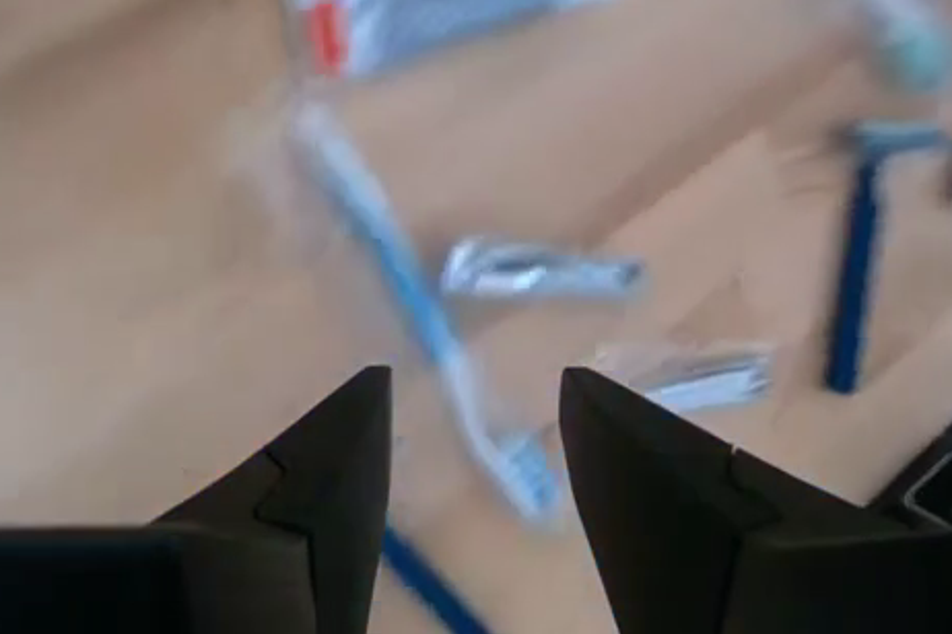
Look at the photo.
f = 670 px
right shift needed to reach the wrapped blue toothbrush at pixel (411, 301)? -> no
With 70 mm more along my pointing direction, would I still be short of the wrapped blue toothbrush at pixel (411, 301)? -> yes
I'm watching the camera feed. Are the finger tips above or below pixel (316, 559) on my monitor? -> above
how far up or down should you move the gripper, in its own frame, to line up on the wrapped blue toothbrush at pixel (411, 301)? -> down 22 mm
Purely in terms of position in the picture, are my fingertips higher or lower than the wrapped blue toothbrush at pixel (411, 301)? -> lower
